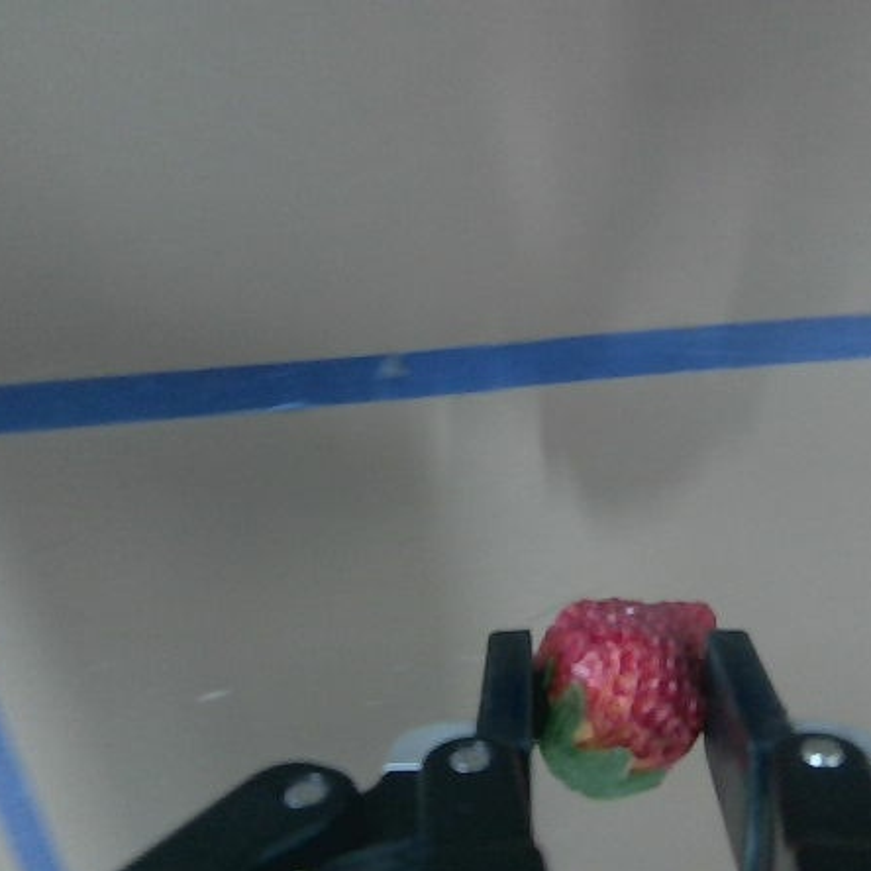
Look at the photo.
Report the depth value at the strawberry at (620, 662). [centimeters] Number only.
14

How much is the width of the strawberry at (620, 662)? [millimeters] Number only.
25

